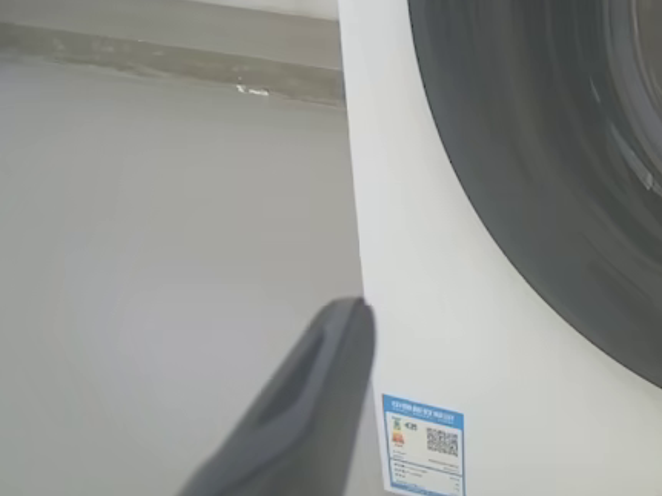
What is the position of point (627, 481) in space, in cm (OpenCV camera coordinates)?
(21.8, 17.9, 53.6)

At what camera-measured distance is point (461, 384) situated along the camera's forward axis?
56.2cm

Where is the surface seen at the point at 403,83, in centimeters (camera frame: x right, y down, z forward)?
(4.2, -9.7, 45.1)

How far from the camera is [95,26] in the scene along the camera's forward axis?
5.228 ft

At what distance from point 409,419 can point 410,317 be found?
4.17 inches

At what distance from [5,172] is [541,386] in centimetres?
104.5

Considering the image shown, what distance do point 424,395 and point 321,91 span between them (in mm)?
937

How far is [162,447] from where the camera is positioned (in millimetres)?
791

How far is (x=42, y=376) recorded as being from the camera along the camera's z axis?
0.905m

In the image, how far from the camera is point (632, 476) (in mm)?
530

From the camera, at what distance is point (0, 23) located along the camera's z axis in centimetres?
166.3

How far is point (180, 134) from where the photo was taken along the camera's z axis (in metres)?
1.377

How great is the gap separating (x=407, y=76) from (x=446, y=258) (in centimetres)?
12.7

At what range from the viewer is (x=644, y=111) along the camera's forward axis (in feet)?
1.309

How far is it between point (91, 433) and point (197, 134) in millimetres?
665

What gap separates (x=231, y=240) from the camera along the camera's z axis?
1.097 m

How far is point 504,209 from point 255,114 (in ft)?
3.422

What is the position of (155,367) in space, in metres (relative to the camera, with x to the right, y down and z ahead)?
(-0.178, 0.129, 0.893)
